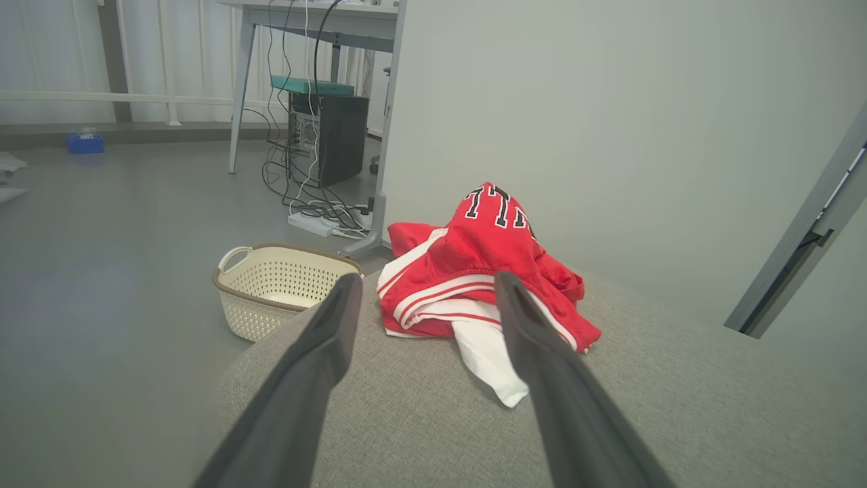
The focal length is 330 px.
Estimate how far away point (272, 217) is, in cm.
134.0
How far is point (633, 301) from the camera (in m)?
0.445
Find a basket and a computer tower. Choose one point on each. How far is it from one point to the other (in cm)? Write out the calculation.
Basket: at (281, 280), depth ~ 87.0 cm
Computer tower: at (339, 117), depth ~ 163.4 cm
Offset in the image plane ~ 75.5 cm
Depth offset = 163.4 - 87.0 = 76.4 cm
Straight-line distance = sqrt(offset in the image plane**2 + depth offset**2) = sqrt(75.5**2 + 76.4**2) = 107.4 cm
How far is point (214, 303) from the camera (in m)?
0.821
